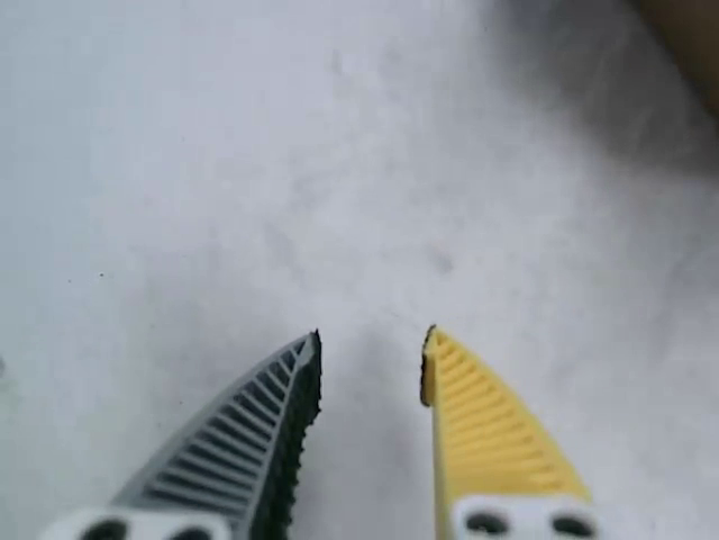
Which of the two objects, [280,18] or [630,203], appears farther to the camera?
[280,18]

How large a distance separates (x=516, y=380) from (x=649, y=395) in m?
0.039

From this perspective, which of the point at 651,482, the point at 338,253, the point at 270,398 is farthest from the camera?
the point at 338,253

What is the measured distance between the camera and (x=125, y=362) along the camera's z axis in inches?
9.01

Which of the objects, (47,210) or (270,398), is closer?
(270,398)

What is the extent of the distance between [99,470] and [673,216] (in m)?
0.245

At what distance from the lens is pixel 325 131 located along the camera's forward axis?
0.216 m

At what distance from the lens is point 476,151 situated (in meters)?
0.188

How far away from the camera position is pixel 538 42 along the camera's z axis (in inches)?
7.46

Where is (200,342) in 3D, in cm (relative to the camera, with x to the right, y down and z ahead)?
(-7.0, 3.1, 22.0)

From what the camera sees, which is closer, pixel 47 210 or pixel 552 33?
pixel 552 33

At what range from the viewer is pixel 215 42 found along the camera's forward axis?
0.831ft

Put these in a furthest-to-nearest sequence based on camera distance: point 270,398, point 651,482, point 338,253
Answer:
1. point 338,253
2. point 651,482
3. point 270,398

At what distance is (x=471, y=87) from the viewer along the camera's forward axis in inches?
7.69

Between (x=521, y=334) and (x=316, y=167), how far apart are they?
0.352 ft

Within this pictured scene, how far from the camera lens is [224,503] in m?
0.078

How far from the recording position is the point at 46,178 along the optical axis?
0.275 m

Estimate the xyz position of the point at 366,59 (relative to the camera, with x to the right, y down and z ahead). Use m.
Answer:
(0.002, -0.090, 0.216)

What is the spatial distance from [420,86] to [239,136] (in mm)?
85

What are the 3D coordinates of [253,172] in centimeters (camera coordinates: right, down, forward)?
(-4.8, -4.4, 22.6)

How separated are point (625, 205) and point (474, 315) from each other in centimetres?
6.1

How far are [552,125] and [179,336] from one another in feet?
0.573

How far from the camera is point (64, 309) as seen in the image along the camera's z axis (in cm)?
24.9
